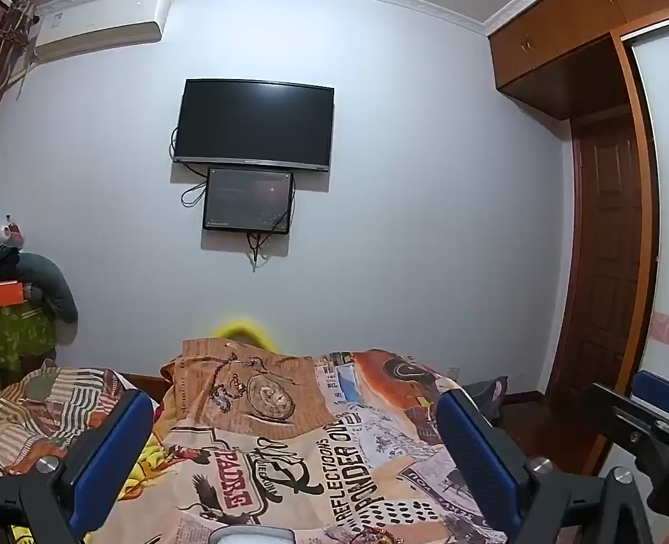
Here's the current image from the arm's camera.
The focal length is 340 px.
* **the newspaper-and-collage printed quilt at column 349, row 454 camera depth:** 53 cm
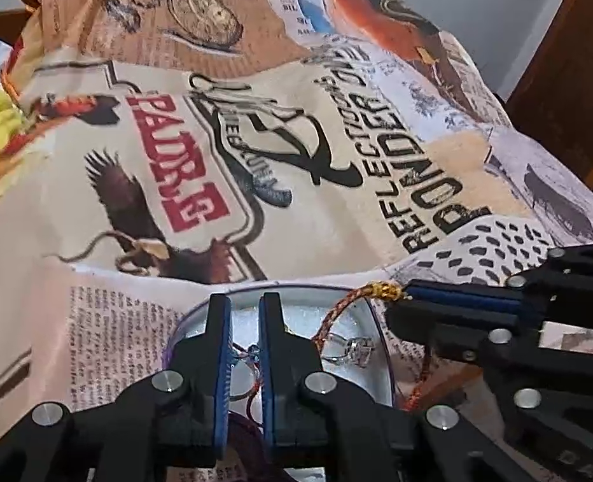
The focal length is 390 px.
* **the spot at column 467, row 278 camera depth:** 22 cm
